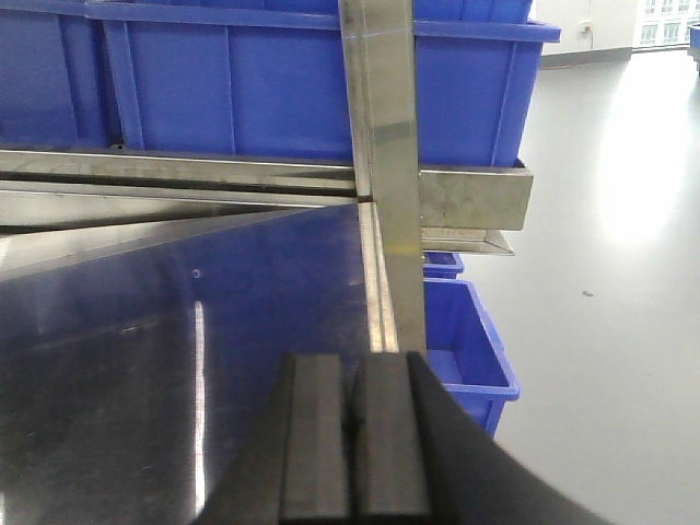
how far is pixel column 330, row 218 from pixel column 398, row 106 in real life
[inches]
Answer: 5.1
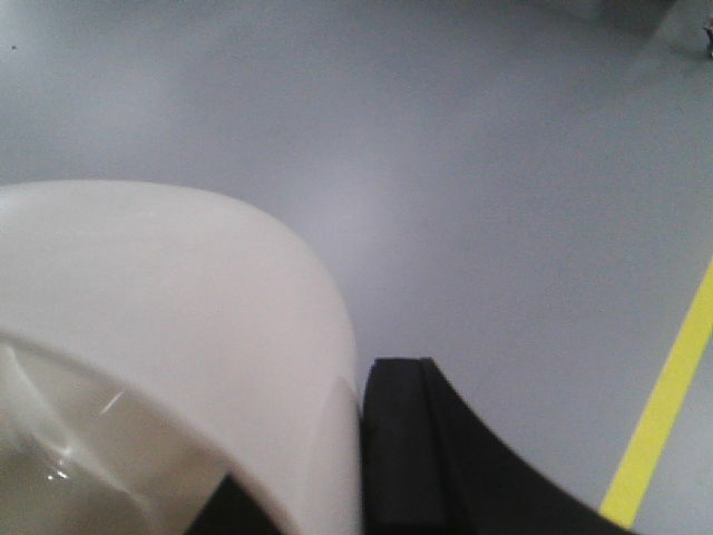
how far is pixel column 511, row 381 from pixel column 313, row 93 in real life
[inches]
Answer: 40.3
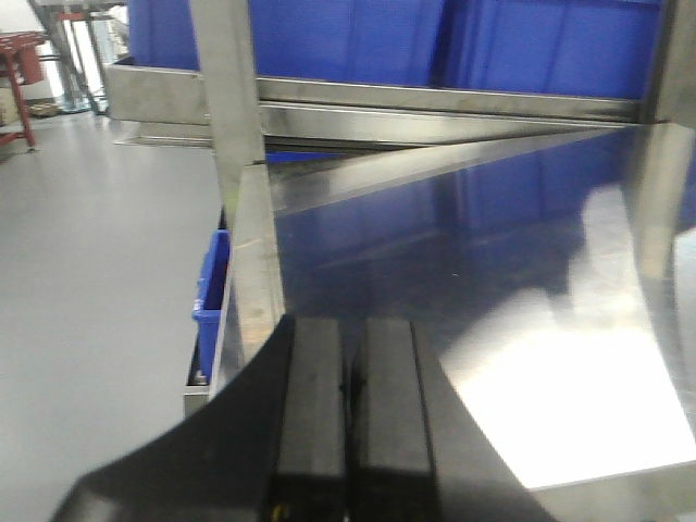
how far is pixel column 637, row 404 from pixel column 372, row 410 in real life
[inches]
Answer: 9.9
